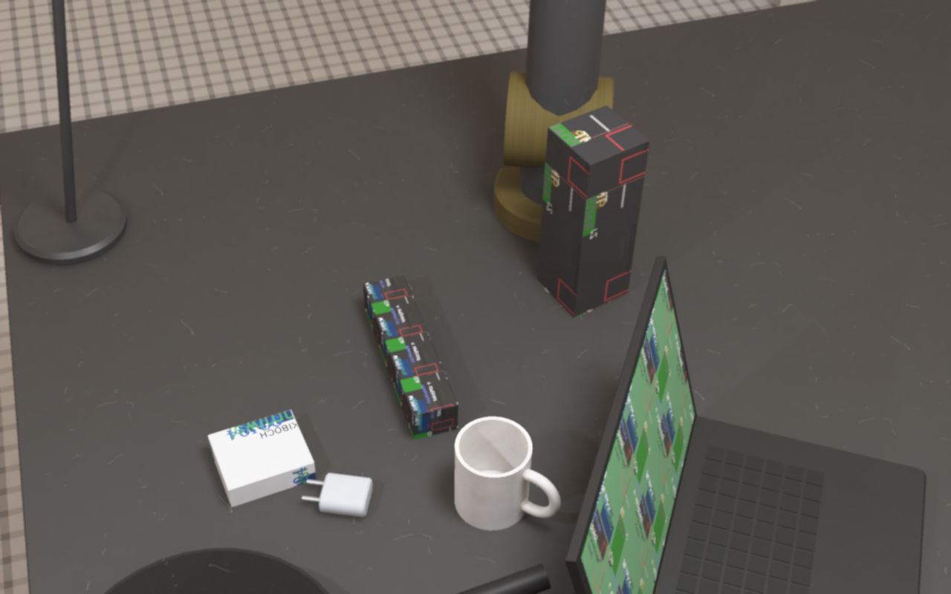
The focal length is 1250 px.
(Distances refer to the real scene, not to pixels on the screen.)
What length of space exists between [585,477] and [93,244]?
23.92 inches

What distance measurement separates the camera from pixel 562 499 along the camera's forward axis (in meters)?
1.172

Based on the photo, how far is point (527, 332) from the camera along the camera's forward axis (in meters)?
1.327

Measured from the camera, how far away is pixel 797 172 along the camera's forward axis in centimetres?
153.0

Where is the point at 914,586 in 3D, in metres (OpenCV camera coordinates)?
(0.384, 0.254, 1.096)

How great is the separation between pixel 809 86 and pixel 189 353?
0.892 m

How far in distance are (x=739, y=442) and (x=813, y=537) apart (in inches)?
4.78

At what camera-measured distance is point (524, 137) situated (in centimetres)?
134.6

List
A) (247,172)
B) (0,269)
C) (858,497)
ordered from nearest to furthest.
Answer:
(858,497) → (247,172) → (0,269)

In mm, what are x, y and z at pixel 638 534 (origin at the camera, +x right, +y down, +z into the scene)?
(135, 196, 1032)

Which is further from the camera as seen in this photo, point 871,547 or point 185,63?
point 185,63

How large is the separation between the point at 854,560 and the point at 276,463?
0.531m

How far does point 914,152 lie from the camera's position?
1.564 meters

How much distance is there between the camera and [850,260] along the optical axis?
1.417 meters

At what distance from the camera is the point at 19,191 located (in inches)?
58.20

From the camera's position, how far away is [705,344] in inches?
51.91

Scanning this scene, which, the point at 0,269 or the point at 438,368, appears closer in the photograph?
the point at 438,368

